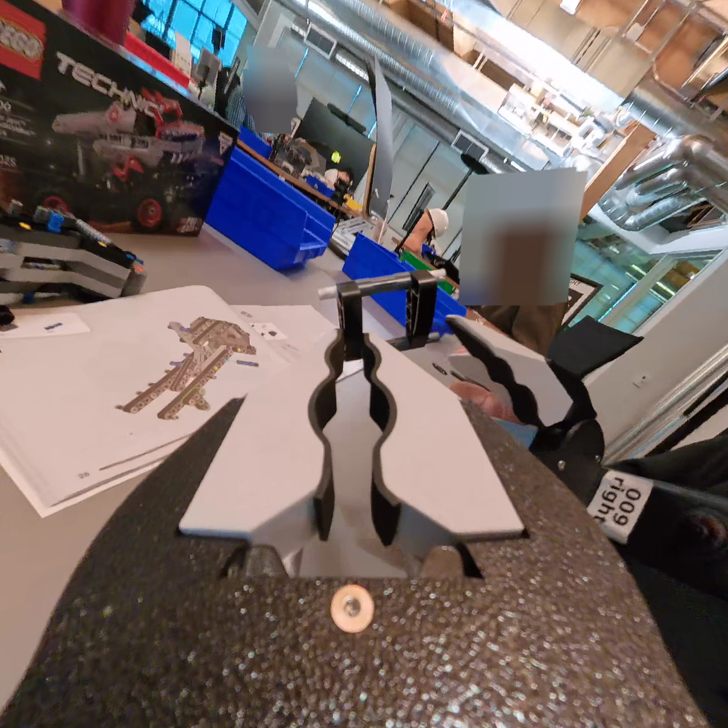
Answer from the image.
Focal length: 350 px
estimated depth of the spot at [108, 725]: 3.8 cm
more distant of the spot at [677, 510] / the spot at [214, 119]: the spot at [214, 119]
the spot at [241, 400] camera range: 9.5 cm
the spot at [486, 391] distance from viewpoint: 23.1 cm
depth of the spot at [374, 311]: 73.4 cm
